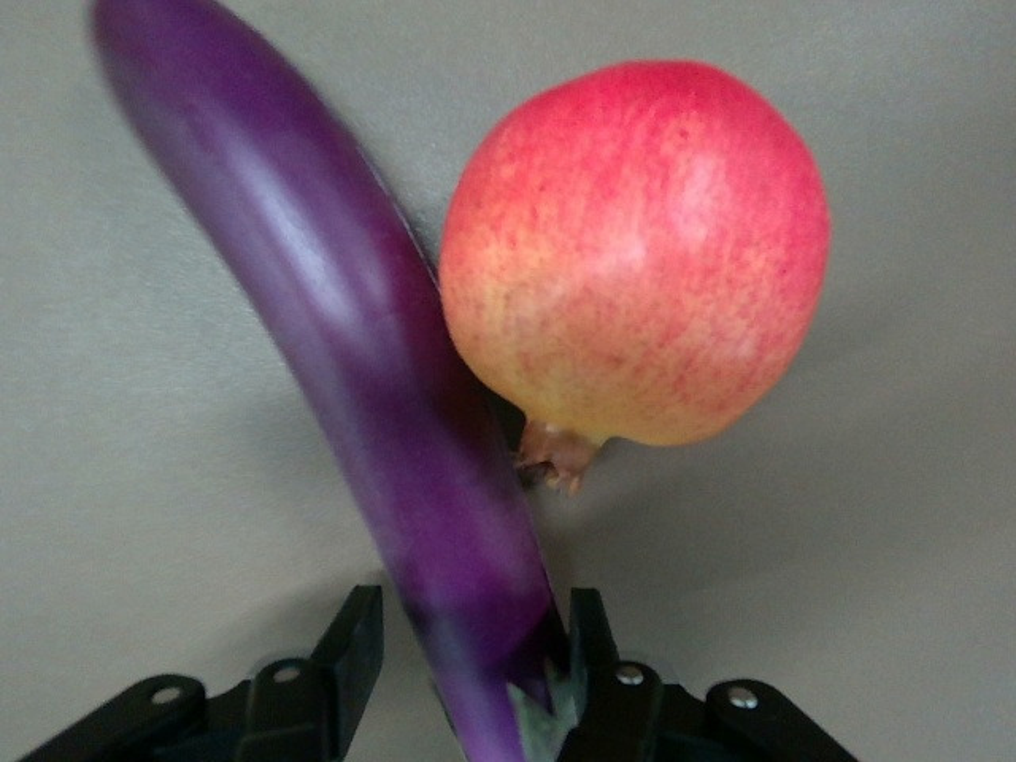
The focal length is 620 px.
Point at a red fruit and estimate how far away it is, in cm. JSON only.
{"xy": [637, 245], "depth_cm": 10.0}
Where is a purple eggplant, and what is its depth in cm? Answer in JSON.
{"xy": [270, 173], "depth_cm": 12.4}
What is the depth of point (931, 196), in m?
0.174
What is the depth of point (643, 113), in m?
0.100
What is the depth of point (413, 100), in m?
0.158
